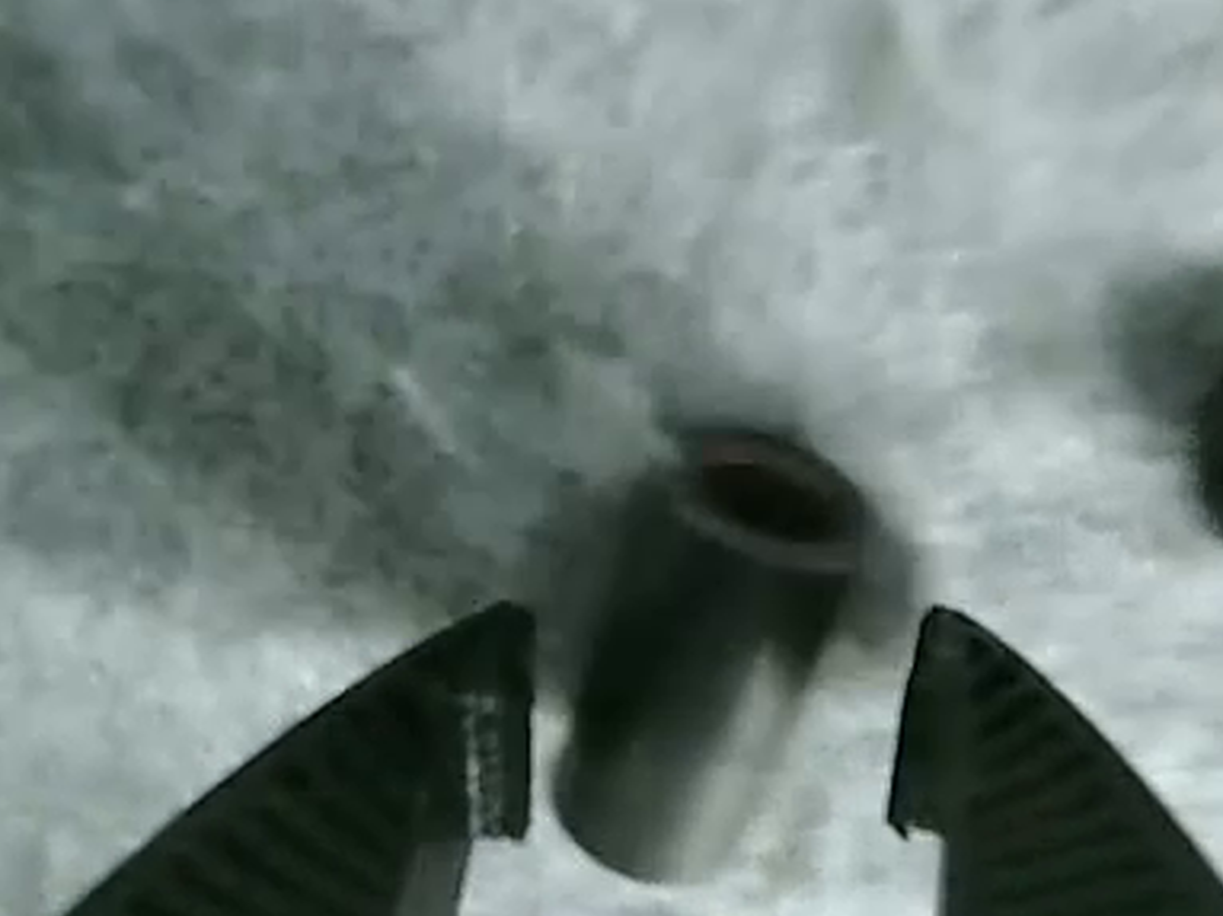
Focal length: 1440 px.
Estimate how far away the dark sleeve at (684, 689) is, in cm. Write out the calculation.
True size ≈ 4.0 cm
Endpoints: (615, 867), (782, 439)
Size in pixels = sqrt((782 - 615)^2 + (867 - 439)^2) = 459 px
Distance from the camera = focal length * true size / size in pixels = 1440 * 4.0 / 459 = 12.5 cm
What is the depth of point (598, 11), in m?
0.117
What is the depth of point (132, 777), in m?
0.150
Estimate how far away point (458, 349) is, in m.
0.129
